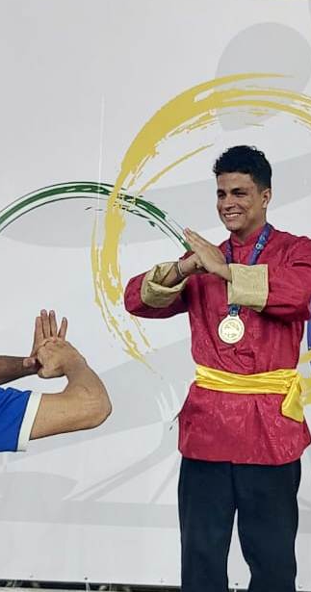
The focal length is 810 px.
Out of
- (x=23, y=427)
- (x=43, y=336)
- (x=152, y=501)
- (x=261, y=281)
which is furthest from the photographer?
(x=152, y=501)

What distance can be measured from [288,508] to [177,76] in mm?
1858

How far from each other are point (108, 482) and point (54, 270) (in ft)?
2.86

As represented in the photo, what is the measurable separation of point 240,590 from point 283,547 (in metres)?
1.28

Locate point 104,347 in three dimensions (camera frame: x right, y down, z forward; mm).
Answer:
(-203, 204, 3245)

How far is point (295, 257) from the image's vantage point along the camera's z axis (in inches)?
81.9

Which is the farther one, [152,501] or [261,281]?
[152,501]

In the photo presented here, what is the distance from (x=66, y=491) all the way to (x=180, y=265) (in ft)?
4.91

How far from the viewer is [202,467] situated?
212cm

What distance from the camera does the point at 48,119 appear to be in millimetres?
3281

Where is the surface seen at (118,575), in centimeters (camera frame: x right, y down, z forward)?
(-15, 110, 314)

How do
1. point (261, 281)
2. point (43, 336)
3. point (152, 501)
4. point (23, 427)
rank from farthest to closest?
1. point (152, 501)
2. point (261, 281)
3. point (43, 336)
4. point (23, 427)

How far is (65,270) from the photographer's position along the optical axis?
3.27 metres

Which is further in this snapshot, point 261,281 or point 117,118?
point 117,118

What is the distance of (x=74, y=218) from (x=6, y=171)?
32 centimetres

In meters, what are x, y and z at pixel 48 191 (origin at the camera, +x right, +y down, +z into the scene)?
(-0.42, -0.41, 3.28)

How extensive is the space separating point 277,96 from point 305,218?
1.59 feet

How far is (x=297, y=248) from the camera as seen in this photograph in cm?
210

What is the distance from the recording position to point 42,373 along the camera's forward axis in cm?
158

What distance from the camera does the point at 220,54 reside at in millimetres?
3265

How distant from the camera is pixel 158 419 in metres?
3.22

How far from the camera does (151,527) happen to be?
3168 mm
